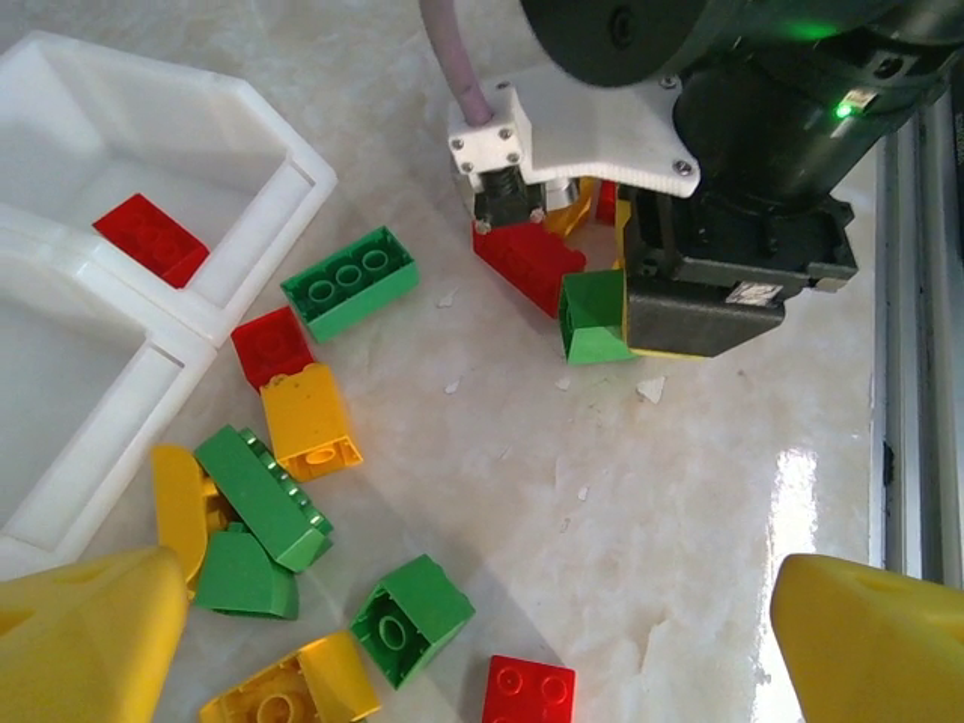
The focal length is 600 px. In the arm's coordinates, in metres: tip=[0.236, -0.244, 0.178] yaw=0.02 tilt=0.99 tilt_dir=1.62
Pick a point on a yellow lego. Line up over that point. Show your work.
Yellow lego: pixel (306, 413)
Spot straight below the gripper: (493, 659)
Error right in the image ≈ -0.081 m
Error up in the image ≈ 0.095 m
Image right, in the arm's axes = (cos(yaw), sin(yaw)) = (cos(0.02), sin(0.02)) = (1.000, 0.020)
Image up, in the arm's axes = (-sin(yaw), cos(yaw)) = (-0.020, 1.000)
Move = error right × image right + error up × image up = -0.081 × (1.000, 0.020) + 0.095 × (-0.020, 1.000) = (-0.083, 0.093) m
New position = tip + move = (0.236, -0.244) + (-0.083, 0.093) = (0.153, -0.151) m
Length of the move = √((-0.083)² + 0.093²) = 0.125 m
Lined up already (within 0.02 m)? 0.125 ≥ 0.02, so no
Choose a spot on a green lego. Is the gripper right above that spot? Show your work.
Green lego: pixel (413, 610)
Spot straight below the gripper: (493, 659)
Error right in the image ≈ -0.030 m
Error up in the image ≈ 0.016 m
Image right, in the arm's axes = (cos(yaw), sin(yaw)) = (cos(0.02), sin(0.02)) = (1.000, 0.020)
Image up, in the arm's axes = (-sin(yaw), cos(yaw)) = (-0.020, 1.000)
Move = error right × image right + error up × image up = -0.030 × (1.000, 0.020) + 0.016 × (-0.020, 1.000) = (-0.030, 0.015) m
New position = tip + move = (0.236, -0.244) + (-0.030, 0.015) = (0.206, -0.229) m
Length of the move = √((-0.030)² + 0.015²) = 0.034 m
Lined up (within 0.02 m)? 0.034 ≥ 0.02, so no
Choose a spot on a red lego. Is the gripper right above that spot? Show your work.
Red lego: pixel (527, 692)
Spot straight below the gripper: (493, 659)
Error right in the image ≈ 0.012 m
Error up in the image ≈ -0.011 m
Image right, in the arm's axes = (cos(yaw), sin(yaw)) = (cos(0.02), sin(0.02)) = (1.000, 0.020)
Image up, in the arm's axes = (-sin(yaw), cos(yaw)) = (-0.020, 1.000)
Move = error right × image right + error up × image up = 0.012 × (1.000, 0.020) + (-0.011) × (-0.020, 1.000) = (0.012, -0.011) m
New position = tip + move = (0.236, -0.244) + (0.012, -0.011) = (0.248, -0.255) m
Length of the move = √(0.012² + (-0.011)²) = 0.016 m
Lined up (within 0.02 m)? 0.016 < 0.02, so yes
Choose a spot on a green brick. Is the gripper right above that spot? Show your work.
Green brick: pixel (265, 497)
Spot straight below the gripper: (493, 659)
Error right in the image ≈ -0.093 m
Error up in the image ≈ 0.058 m
Image right, in the arm's axes = (cos(yaw), sin(yaw)) = (cos(0.02), sin(0.02)) = (1.000, 0.020)
Image up, in the arm's axes = (-sin(yaw), cos(yaw)) = (-0.020, 1.000)
Move = error right × image right + error up × image up = -0.093 × (1.000, 0.020) + 0.058 × (-0.020, 1.000) = (-0.094, 0.056) m
New position = tip + move = (0.236, -0.244) + (-0.094, 0.056) = (0.142, -0.188) m
Length of the move = √((-0.094)² + 0.056²) = 0.109 m
Lined up (within 0.02 m)? 0.109 ≥ 0.02, so no
